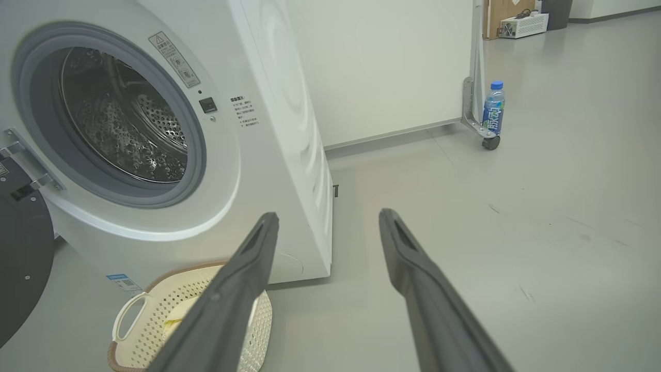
what's the real distance the surface at (127, 321) to the surface at (346, 129)
A rough figure will do.
=> 88cm or so.
how far away is the surface at (466, 80) from the camera in this shot
A rough figure will do.
=> Roughly 95cm from the viewpoint.
Pick the farther one: the surface at (346, 129) or the surface at (224, 190).
=> Farther: the surface at (346, 129)
How much further from the camera does the surface at (369, 43) appear to be than the surface at (305, 154)? A rough figure will do.
=> 30cm.
Does the camera see the surface at (127, 321) at a greater distance than the surface at (580, 141)?
=> No.
Kindly provide the distance between the surface at (580, 141) and the surface at (305, 154). A rough figure will do.
=> Roughly 91cm.
I need the actual distance from the surface at (466, 80) to the surface at (369, 43), not the on-screen one. A rough figure will do.
=> Straight line: 39cm.
